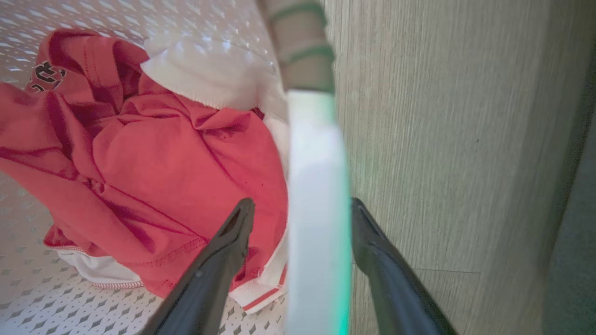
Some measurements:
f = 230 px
Could you estimate how far point x=455, y=128 is from the camera? Roughly is fine.
17 cm
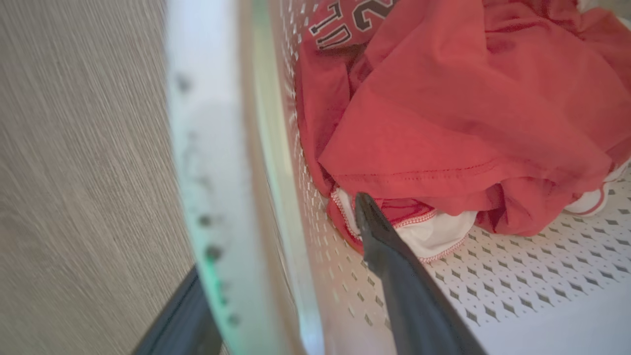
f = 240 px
Could you estimate how far point x=411, y=136 is from the camera? Roughly is fine.
13 cm
